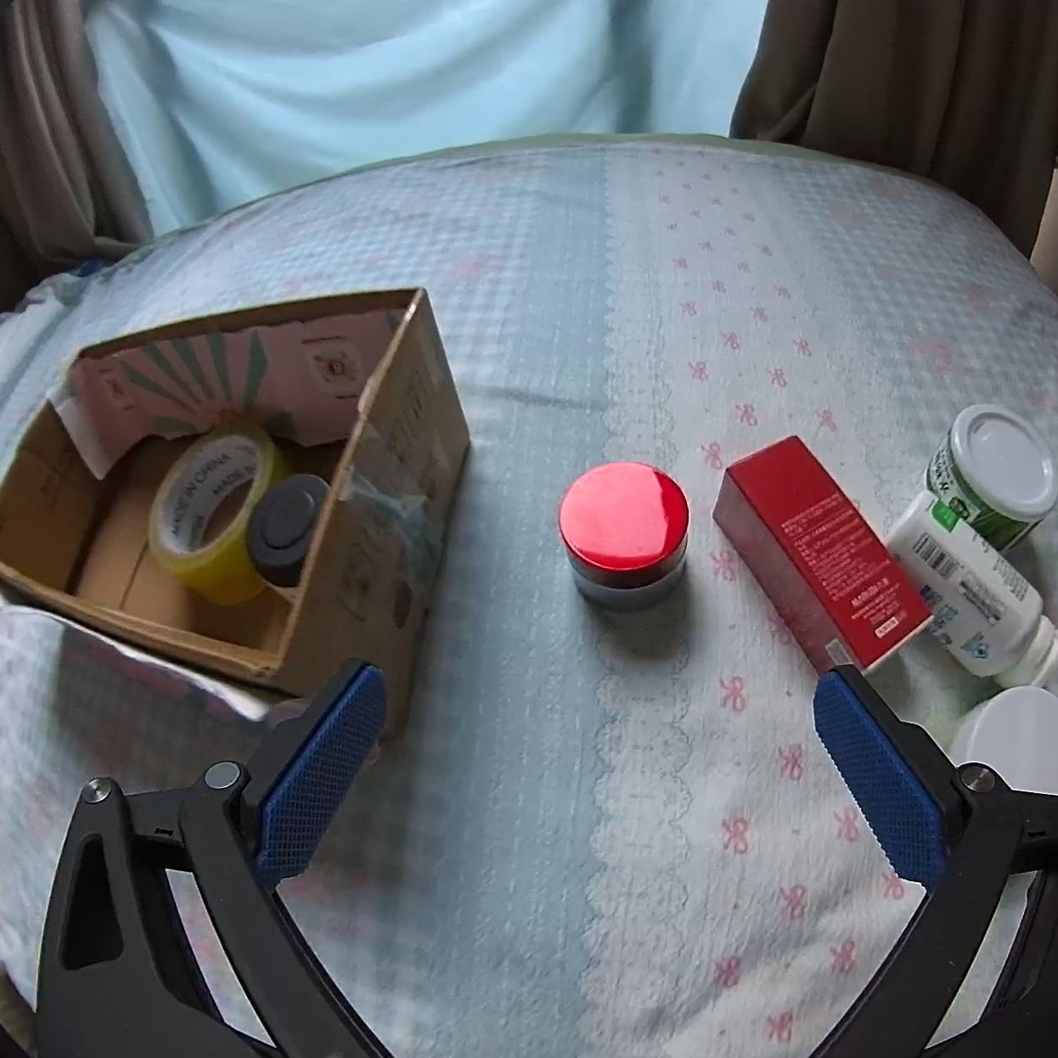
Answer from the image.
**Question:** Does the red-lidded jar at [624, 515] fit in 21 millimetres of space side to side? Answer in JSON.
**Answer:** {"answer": false}

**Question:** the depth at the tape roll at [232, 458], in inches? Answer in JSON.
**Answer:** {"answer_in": 9.8}

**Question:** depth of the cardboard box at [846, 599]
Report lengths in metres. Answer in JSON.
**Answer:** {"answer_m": 0.186}

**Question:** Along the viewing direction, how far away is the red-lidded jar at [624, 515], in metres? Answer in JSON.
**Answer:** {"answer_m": 0.209}

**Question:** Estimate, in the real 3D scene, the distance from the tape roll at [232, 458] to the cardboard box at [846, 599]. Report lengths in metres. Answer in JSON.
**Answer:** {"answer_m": 0.324}

